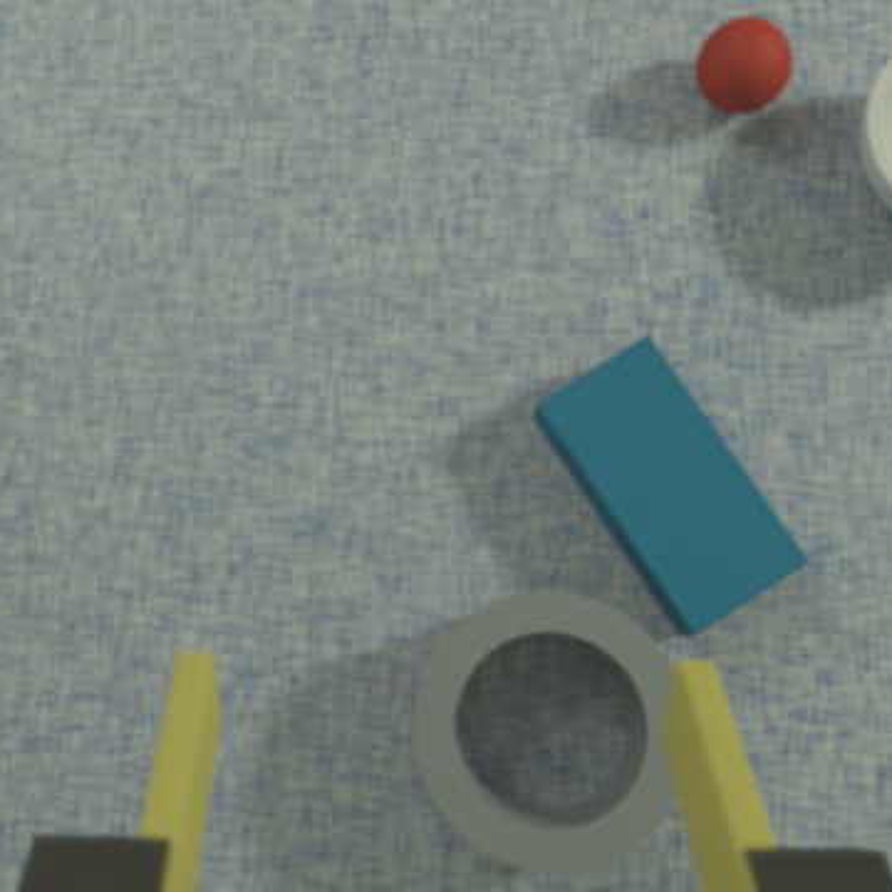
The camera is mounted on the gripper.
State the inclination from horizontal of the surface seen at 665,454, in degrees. 0
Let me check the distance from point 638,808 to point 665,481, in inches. 5.2
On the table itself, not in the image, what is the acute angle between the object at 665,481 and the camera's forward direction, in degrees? 30
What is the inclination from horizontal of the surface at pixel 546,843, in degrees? 1
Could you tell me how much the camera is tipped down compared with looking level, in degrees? 80
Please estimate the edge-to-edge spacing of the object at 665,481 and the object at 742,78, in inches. 4.7
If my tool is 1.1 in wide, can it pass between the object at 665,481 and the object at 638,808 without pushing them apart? No
